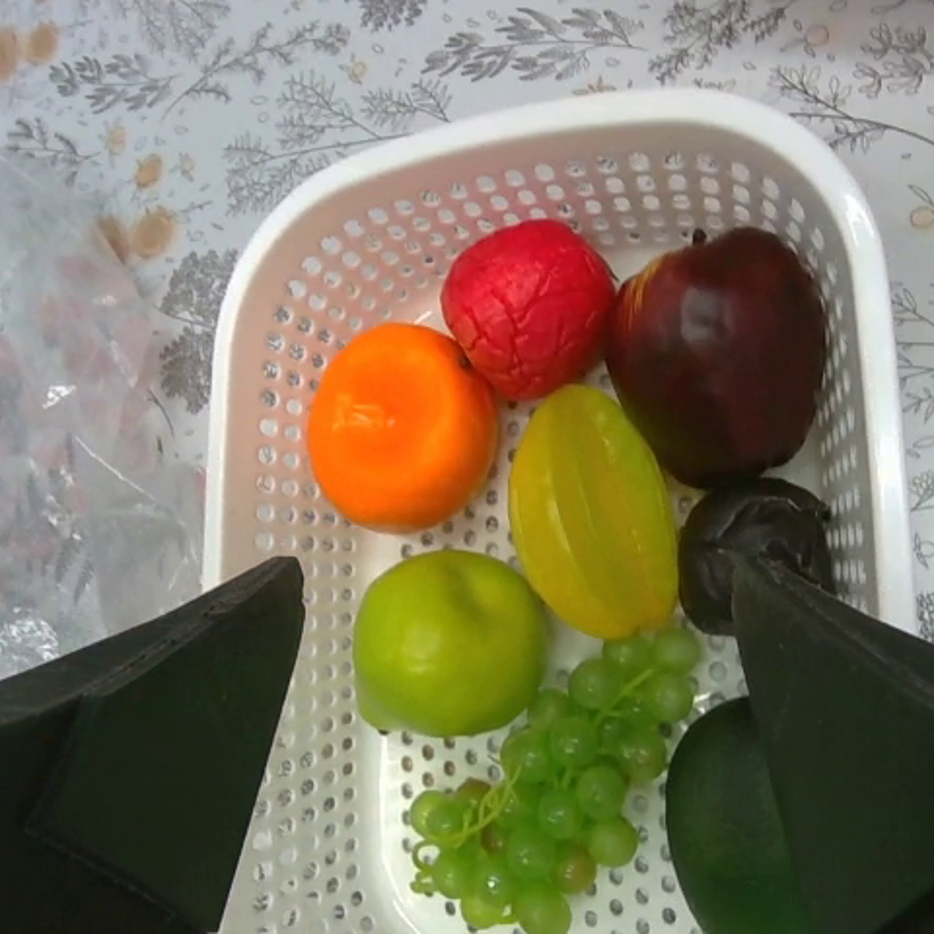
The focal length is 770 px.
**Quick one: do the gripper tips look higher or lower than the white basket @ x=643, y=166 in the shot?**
lower

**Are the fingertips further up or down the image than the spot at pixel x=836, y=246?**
down

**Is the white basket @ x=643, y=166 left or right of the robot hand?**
right

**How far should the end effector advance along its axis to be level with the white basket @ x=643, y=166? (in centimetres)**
16.9

